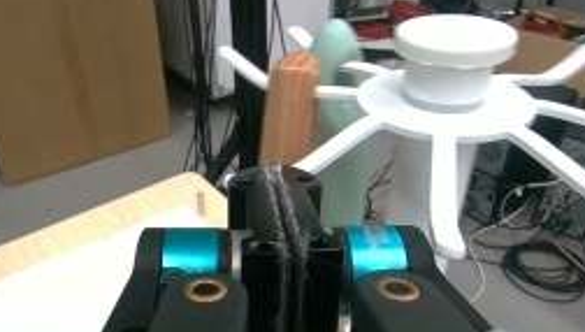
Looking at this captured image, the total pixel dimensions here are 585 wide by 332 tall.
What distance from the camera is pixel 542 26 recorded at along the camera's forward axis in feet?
8.531

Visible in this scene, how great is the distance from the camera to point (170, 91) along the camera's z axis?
2597 millimetres

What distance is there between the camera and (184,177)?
33.70 inches

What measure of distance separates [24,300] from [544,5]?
2.993 metres

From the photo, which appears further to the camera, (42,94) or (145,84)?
(145,84)

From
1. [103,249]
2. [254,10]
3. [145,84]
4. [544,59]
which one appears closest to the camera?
[103,249]

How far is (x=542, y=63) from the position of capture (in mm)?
2417

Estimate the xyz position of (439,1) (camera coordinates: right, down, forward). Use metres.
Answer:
(0.855, -0.974, 3.190)

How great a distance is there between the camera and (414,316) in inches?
2.59

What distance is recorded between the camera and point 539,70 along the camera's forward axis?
2.439 metres

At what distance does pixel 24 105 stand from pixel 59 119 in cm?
14.3

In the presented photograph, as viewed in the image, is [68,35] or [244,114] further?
[68,35]

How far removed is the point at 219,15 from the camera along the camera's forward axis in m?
1.910

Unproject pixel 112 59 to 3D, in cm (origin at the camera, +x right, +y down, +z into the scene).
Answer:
(-70.8, -42.2, 192.6)

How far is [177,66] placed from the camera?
2508mm

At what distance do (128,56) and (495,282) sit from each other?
1.516 meters

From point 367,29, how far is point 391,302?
2.955 m
